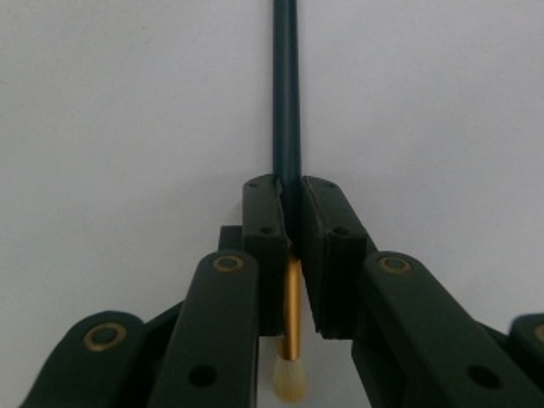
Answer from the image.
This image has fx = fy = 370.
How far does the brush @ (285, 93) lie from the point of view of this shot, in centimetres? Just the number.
10.6
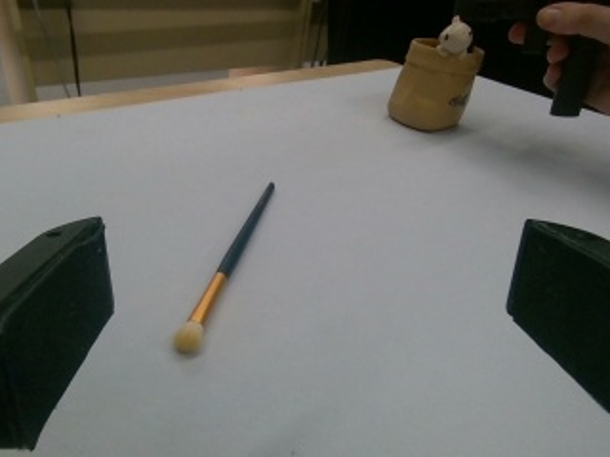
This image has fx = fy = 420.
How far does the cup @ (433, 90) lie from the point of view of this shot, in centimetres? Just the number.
41.7
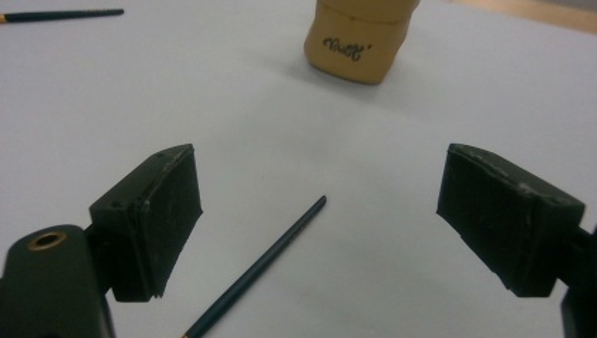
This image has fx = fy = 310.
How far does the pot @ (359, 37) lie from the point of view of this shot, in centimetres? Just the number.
22.9
